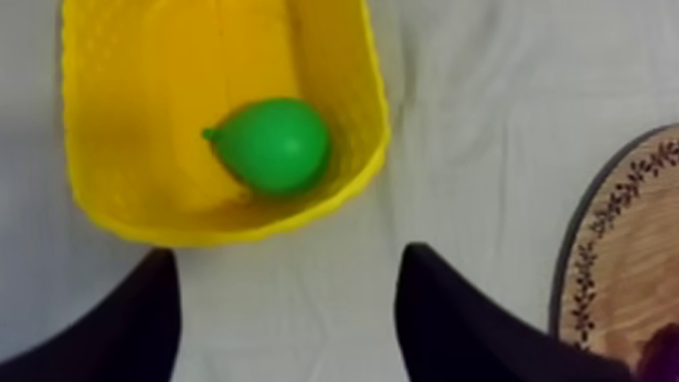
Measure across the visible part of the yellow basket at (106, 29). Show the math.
True size ≈ 19.1 cm
Edges: (63, 77), (376, 51)
Apparent size = √((376 - 63)² + (77 - 51)²) = 314 px
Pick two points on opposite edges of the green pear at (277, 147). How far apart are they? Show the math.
True size ≈ 7.3 cm
Edges: (232, 173), (323, 122)
Apparent size = √((323 - 232)² + (173 - 122)²) = 104 px
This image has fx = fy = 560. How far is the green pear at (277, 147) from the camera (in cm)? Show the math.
Distance from the camera = focal length × true size / apparent size = 560 × 7.3 / 104 = 39.3 cm
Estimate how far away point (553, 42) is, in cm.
44.1
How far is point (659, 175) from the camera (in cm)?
41.1
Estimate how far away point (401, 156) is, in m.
0.431
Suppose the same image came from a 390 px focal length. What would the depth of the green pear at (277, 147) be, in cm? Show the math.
Distance from the camera = focal length × true size / apparent size = 390 × 7.3 / 104 = 27.4 cm
